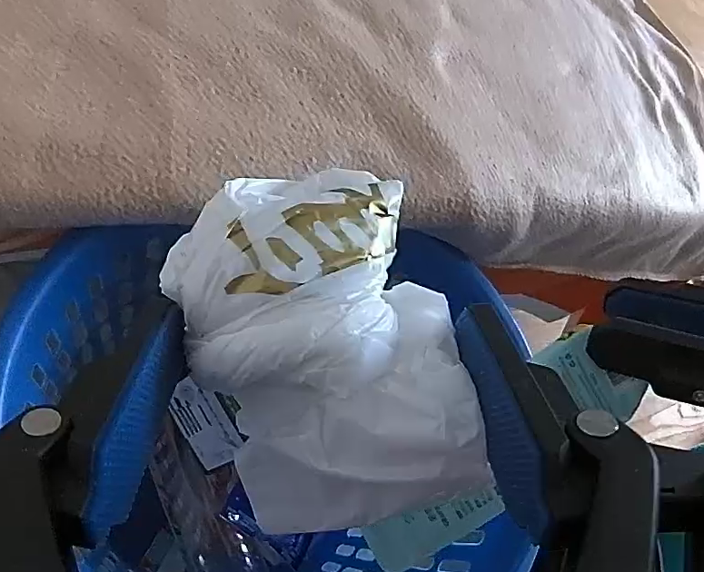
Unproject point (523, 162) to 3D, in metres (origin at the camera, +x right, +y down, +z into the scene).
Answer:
(0.080, -0.054, 0.246)

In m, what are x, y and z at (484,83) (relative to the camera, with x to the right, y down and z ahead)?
(0.066, -0.096, 0.254)

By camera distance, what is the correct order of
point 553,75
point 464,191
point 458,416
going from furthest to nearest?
point 553,75, point 464,191, point 458,416

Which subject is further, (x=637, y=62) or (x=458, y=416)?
(x=637, y=62)

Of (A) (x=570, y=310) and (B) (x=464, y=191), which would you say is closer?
(B) (x=464, y=191)

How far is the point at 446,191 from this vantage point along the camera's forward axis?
22.1 centimetres

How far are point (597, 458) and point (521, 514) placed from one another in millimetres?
14

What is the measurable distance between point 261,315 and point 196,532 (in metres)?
0.30

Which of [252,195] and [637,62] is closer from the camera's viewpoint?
[252,195]

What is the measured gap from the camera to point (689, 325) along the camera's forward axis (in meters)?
0.15

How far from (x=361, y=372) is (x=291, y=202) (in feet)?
0.13

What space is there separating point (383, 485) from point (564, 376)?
8.0 centimetres

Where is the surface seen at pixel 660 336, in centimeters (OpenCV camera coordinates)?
(8.7, 1.8, 14.3)

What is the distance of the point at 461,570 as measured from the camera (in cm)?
25.2

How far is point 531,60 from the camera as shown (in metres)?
0.28

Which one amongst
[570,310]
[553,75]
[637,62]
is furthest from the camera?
[570,310]

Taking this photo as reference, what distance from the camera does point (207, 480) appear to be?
339 millimetres

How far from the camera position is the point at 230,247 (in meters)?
0.11

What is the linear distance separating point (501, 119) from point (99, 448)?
0.755 feet

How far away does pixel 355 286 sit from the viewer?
0.380 ft

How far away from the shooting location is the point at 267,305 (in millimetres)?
111

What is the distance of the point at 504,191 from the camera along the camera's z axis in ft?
0.77
